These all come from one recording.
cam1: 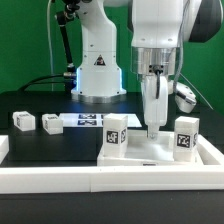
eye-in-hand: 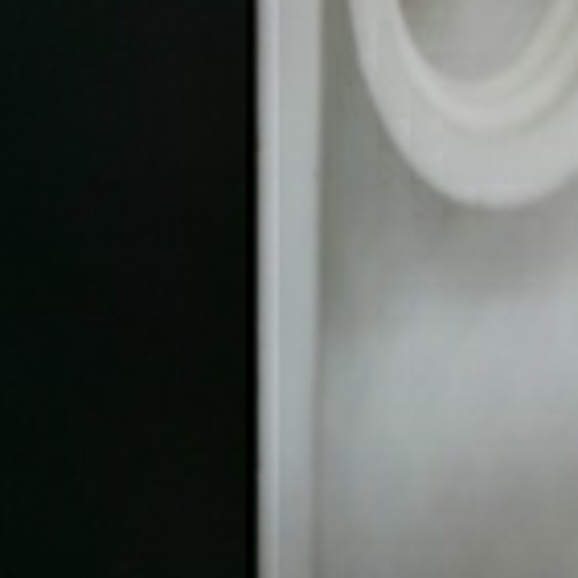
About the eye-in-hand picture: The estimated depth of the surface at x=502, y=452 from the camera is 101 mm.
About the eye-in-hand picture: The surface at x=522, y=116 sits 73 mm from the camera.
